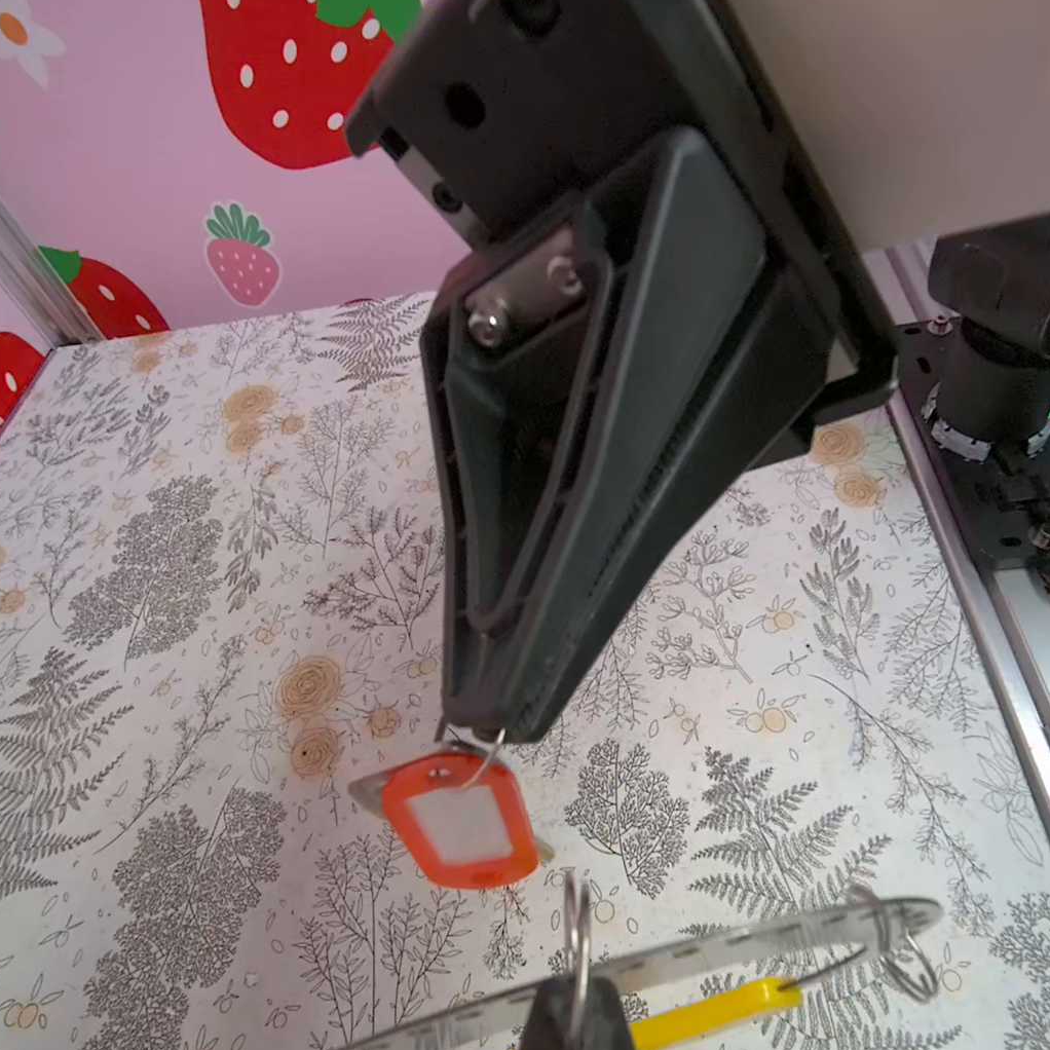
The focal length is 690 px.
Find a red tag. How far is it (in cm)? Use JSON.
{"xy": [461, 825], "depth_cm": 11.1}
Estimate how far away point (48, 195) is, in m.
0.611
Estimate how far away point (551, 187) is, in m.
0.116
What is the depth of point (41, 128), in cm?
57.1
